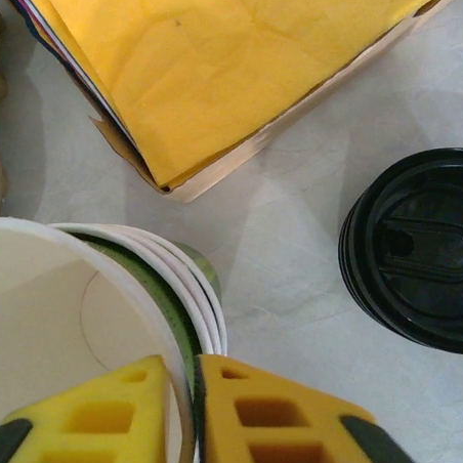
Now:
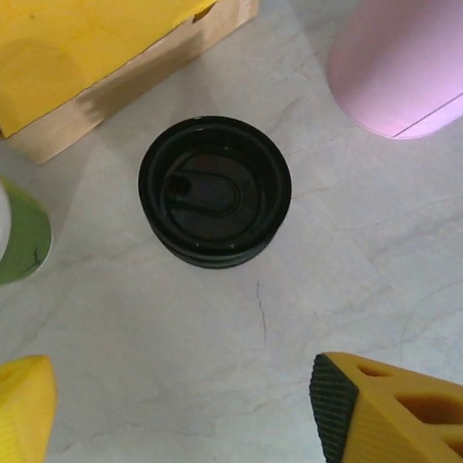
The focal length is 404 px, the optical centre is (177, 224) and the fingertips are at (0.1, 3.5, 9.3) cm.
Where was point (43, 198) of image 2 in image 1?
[193, 243]
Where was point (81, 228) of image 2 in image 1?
[242, 279]
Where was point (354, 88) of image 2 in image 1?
out of view
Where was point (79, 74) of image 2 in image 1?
[252, 98]
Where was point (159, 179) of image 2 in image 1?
[374, 240]
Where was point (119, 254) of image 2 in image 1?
[292, 309]
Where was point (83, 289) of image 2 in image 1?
[249, 349]
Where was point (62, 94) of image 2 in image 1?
[232, 128]
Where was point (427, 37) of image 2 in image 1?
out of view
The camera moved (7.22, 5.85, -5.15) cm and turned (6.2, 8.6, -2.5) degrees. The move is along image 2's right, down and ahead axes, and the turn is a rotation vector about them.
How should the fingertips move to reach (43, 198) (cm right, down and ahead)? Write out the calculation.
Match in image 1: (193, 243)
Lens distortion: small
With the camera's turn undone = (193, 243) rotated by (-6.2, -8.6, 2.5) degrees = (130, 287)
Parallax in y = 287 - 198 = 89 px
Pixels from centre = 287 - 224 = 63 px
Depth = (focal length * move down - pixels from centre * move ahead) / parallax = (404 * 5.85 - 63 * (-5.15)) / 89 = (2363.4 - (-324.45)) / 89 = 2687.85 / 89 = 30.2 cm
Right of the camera = (x - centre x) * depth / focal length = (43 - 177) * 30.2 / 404 = -10.0 cm
Down from the camera = (y - centre y) * depth / focal length = (198 - 224) * 30.2 / 404 = -1.9 cm
From the fingertips = (right, down, depth) - fingertips = (-10.0, -1.9, 30.2) - (0.1, 3.5, 9.3) = (-10.1, -5.4, 20.9) cm
Between the fingers? no
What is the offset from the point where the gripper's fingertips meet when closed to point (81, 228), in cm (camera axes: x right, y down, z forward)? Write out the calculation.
Match in image 1: (242, 279)
Lens distortion: small
With the camera's turn undone = (242, 279) rotated by (-6.2, -8.6, 2.5) degrees = (178, 325)
Parallax in x = 178 - 81 = 97 px
Pixels from centre = 178 - 177 = 1 px
Depth = (focal length * move right - pixels from centre * move ahead) / parallax = (404 * 7.22 - 1 * (-5.15)) / 97 = (2916.88 - (-5.15)) / 97 = 2922.03 / 97 = 30.1 cm
Right of the camera = (x - centre x) * depth / focal length = (81 - 177) * 30.1 / 404 = -7.2 cm
Down from the camera = (y - centre y) * depth / focal length = (228 - 224) * 30.1 / 404 = 0.3 cm
From the fingertips = (right, down, depth) - fingertips = (-7.2, 0.3, 30.1) - (0.1, 3.5, 9.3) = (-7.3, -3.2, 20.8) cm
Between the fingers? no
